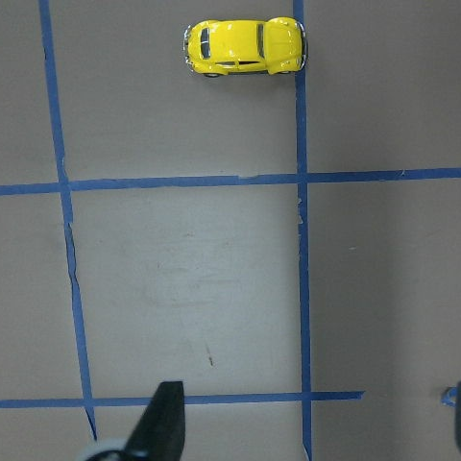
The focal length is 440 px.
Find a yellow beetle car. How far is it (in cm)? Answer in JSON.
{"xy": [242, 45], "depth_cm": 39.9}
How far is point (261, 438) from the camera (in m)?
0.51
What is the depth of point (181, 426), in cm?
14.3
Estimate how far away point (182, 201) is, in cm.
45.8
